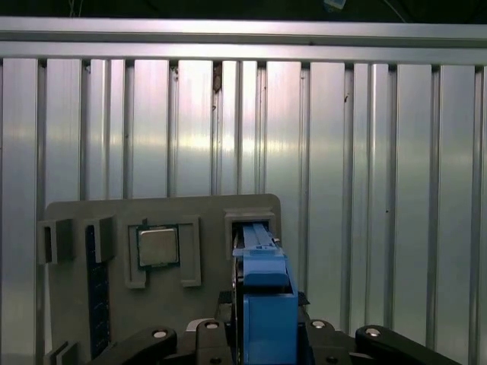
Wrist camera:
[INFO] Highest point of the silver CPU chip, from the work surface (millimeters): 21
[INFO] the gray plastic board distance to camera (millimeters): 265
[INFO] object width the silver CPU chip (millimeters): 31
